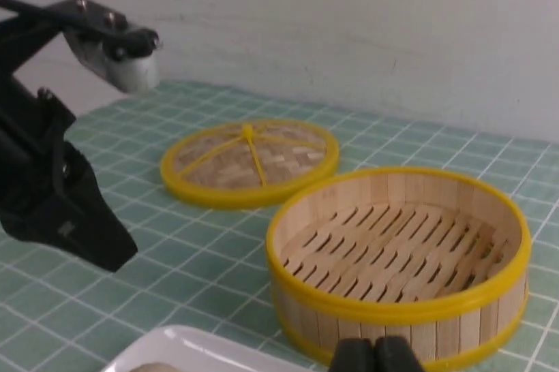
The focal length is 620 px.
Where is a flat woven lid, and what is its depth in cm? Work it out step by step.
Pixel: (248, 159)
Edges: (161, 174), (340, 154)
Span in pixels = √((340 - 161)² + (174 - 154)²) = 180 px
Actual span ≈ 22.4 cm
Distance = focal length · actual span / span in pixels = 620 · 22.4 / 180 = 77.2 cm
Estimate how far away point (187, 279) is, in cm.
60.6
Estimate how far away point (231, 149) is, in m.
0.786
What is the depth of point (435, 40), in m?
0.838
